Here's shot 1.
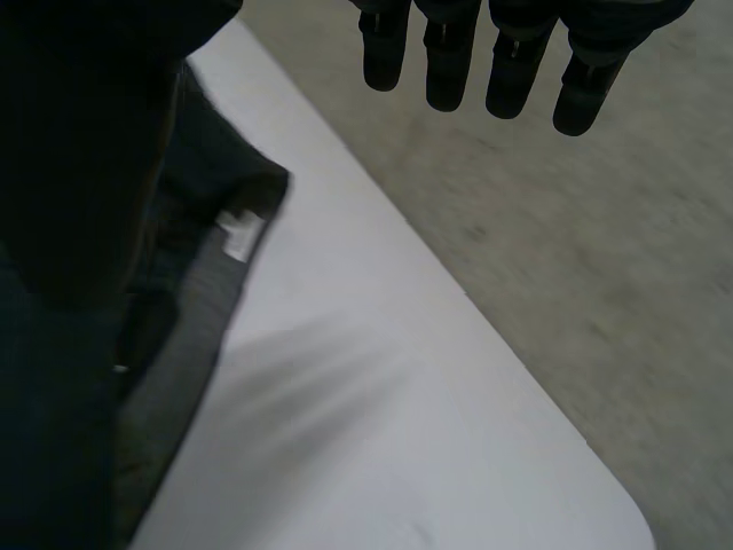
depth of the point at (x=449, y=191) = 0.68 metres
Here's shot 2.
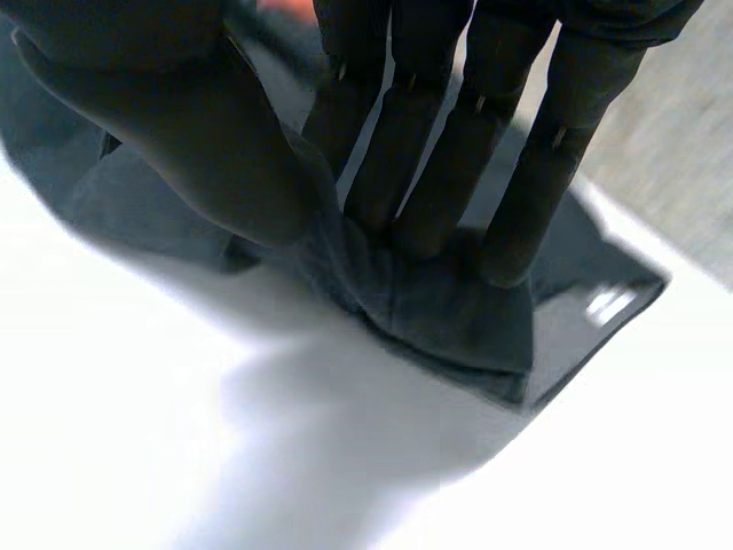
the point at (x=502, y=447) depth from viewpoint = 0.22 metres
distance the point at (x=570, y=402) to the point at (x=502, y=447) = 0.07 metres
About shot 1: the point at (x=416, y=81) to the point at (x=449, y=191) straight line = 0.17 metres
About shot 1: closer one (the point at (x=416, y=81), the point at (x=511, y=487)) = the point at (x=511, y=487)
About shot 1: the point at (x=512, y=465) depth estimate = 0.45 metres
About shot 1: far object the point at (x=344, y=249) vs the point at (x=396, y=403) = the point at (x=344, y=249)
